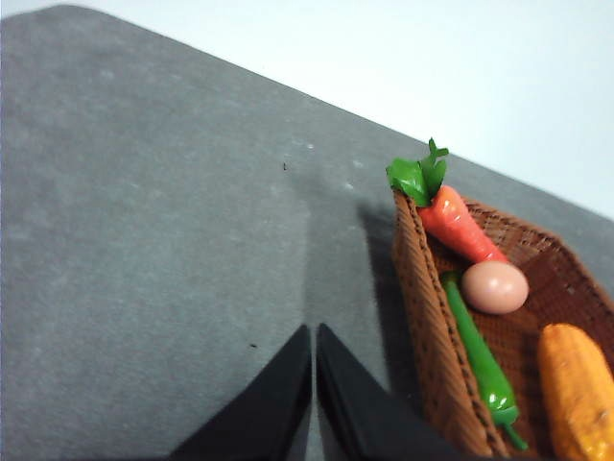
Scanning this image left to right, as in English, would you reach the brown wicker basket at (429, 318) before or after the centre? After
If the robot turned its wrist camera as little as possible so that the pinkish egg-like ball just slipped out of view, would it turn right or left? Left
If the green chilli were slid straight up to the top edge of the photo, would it still be in the right half? Yes
If the robot kept only the left half of the image, would the part of the brown wicker basket at (429, 318) still be visible? No
As seen from the camera, a string stretched from the corn to the gripper would run in which direction, right or left? Left
To crop this photo so the green chilli stays in but the corn is cut off, which side should I trim from, left or right? Right
